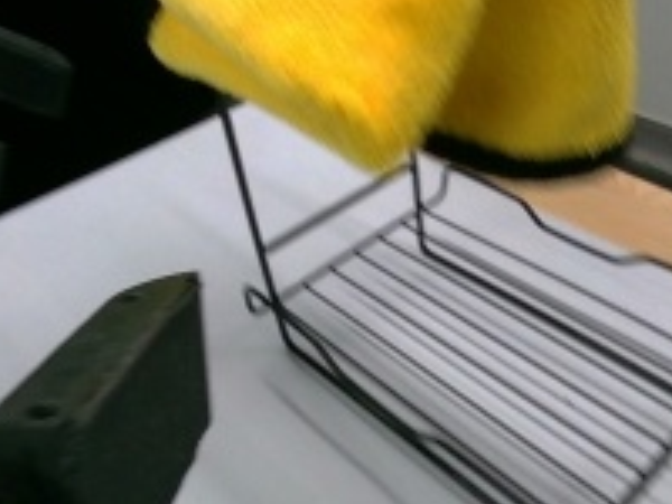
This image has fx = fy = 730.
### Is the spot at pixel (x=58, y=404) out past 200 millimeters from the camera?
no

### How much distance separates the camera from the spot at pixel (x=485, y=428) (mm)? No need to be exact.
~336 millimeters

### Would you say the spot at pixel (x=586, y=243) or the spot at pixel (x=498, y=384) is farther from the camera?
the spot at pixel (x=586, y=243)

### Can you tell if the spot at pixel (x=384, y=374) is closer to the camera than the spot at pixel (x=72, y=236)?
yes

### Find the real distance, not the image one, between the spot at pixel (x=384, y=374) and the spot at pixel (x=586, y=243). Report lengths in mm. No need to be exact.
~154 millimeters

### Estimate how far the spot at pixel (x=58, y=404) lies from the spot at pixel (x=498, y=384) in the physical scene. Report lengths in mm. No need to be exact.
~311 millimeters

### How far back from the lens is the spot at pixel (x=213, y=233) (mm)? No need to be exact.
~493 millimeters

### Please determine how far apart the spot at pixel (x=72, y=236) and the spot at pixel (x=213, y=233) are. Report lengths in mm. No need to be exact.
~98 millimeters

